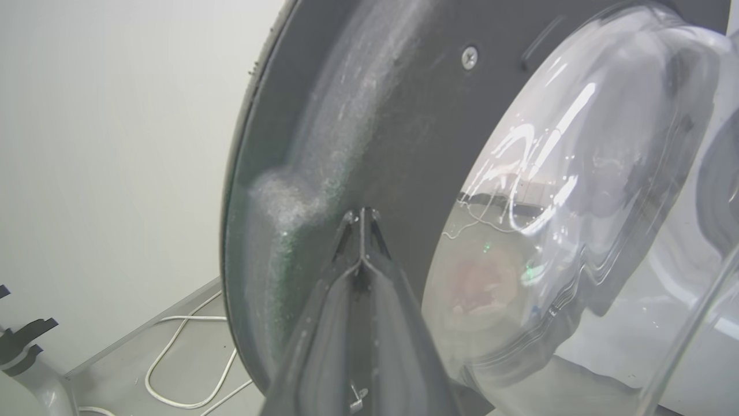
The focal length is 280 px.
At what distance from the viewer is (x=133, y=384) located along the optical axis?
2.083 ft

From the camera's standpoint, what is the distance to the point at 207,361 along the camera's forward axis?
67.3cm

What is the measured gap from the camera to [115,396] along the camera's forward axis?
611mm

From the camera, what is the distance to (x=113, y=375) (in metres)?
0.66

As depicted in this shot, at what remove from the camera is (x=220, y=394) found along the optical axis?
60.0 cm

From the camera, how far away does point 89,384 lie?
63.2 centimetres

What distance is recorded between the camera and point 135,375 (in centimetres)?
65.4

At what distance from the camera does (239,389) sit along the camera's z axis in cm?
60.0
